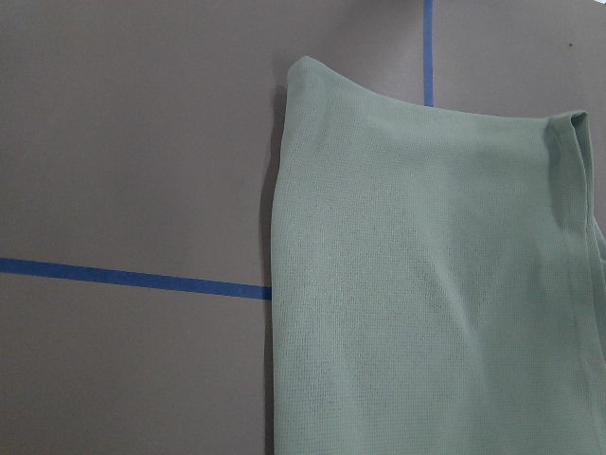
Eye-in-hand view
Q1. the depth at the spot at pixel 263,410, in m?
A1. 0.319 meters.

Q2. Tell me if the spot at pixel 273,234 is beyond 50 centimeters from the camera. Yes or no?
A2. No.

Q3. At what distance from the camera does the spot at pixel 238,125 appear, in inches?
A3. 14.6 inches.

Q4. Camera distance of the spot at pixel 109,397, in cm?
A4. 29.6 centimeters.

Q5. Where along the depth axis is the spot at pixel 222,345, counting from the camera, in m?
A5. 0.323 meters.

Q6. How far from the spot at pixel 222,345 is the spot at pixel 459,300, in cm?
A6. 20.4 centimeters.

